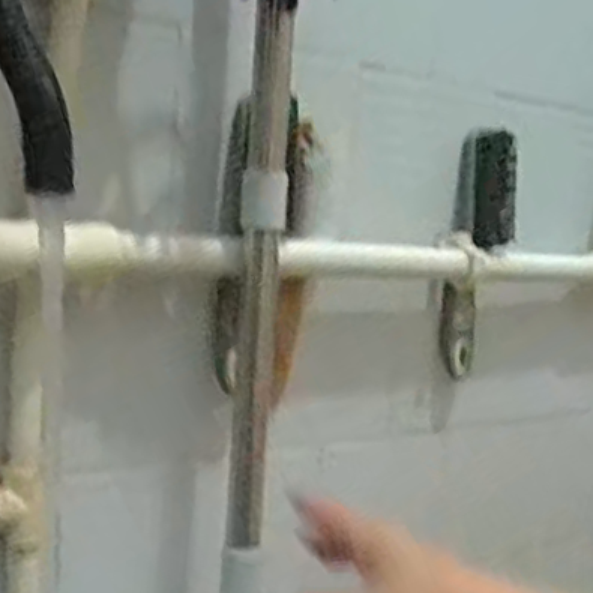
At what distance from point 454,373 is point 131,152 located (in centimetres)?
35.6

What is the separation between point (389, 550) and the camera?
1.365 ft

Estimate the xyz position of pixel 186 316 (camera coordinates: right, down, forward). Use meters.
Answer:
(-0.077, 0.016, 0.633)

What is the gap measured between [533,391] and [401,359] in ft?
0.848

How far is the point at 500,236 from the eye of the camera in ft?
2.495

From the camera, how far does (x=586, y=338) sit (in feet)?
3.174

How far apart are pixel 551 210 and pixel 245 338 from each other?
491mm

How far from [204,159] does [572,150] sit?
450 mm

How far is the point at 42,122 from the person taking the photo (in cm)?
43.5

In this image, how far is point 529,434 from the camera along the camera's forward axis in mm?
969

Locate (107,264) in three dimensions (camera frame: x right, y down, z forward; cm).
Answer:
(-11.6, -1.7, 55.4)

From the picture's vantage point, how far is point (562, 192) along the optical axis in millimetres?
941

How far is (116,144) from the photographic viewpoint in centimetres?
59.4

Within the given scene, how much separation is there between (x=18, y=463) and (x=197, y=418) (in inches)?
5.51

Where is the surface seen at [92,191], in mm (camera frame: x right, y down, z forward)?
(-132, -65, 592)

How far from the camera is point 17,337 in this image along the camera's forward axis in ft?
1.834

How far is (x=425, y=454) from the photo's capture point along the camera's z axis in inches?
32.08
